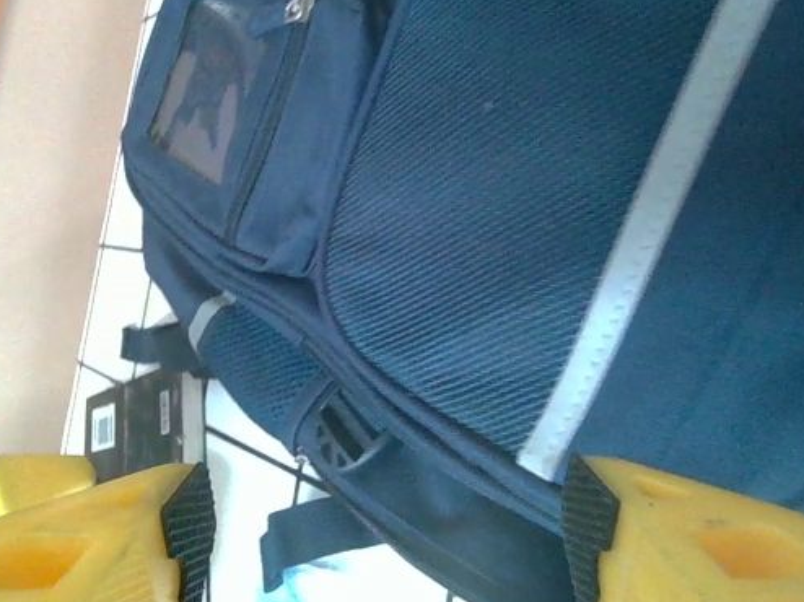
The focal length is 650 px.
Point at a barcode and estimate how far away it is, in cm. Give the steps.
Pixel: (103, 417)
Edges: (103, 405), (103, 449)
Apparent size = 449 - 405 = 44 px
Physical size: about 3.0 cm
Distance = focal length * physical size / apparent size = 650 * 3.0 / 44 = 44.3 cm
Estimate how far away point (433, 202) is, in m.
0.187
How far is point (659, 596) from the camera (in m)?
0.063
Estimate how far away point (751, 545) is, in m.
0.070
